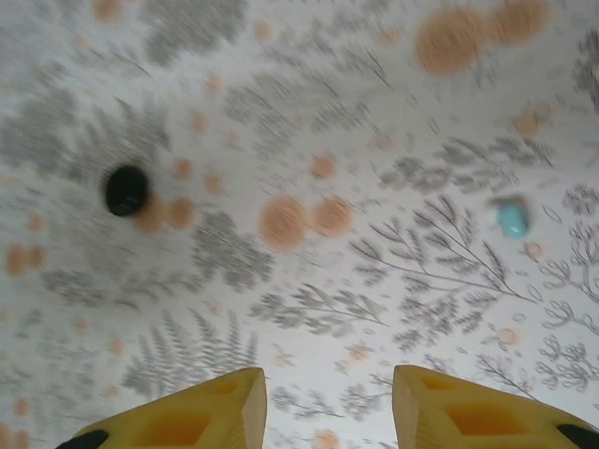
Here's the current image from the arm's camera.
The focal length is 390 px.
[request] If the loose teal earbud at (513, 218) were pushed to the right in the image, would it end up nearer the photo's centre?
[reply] no
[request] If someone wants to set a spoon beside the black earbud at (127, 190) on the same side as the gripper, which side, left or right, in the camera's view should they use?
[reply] right
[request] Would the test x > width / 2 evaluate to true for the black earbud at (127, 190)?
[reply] no
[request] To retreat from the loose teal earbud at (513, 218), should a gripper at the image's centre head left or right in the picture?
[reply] left
